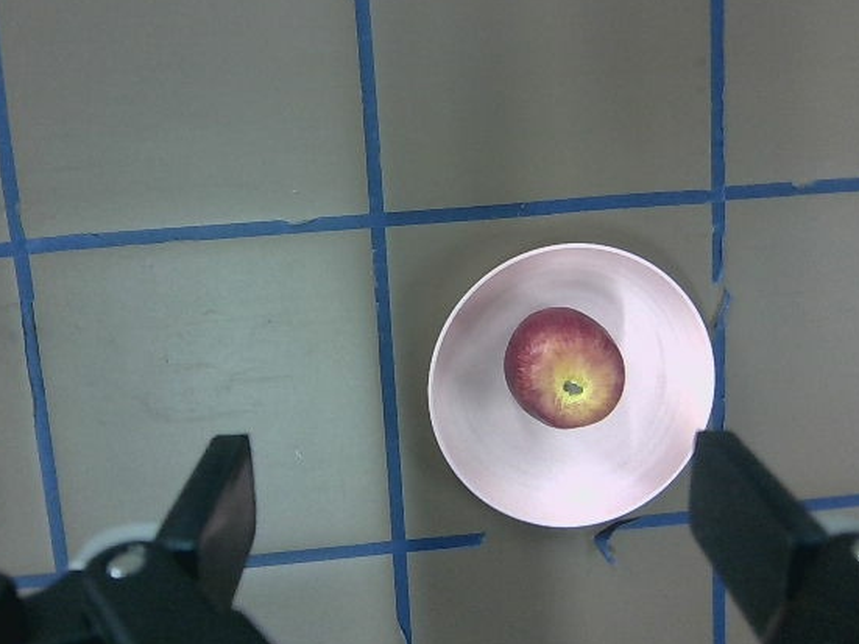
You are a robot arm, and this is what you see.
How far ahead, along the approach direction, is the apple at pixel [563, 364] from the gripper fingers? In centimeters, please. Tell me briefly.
27 cm forward.
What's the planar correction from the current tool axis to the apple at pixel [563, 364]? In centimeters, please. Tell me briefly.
Go 7 cm to the right and 7 cm down.
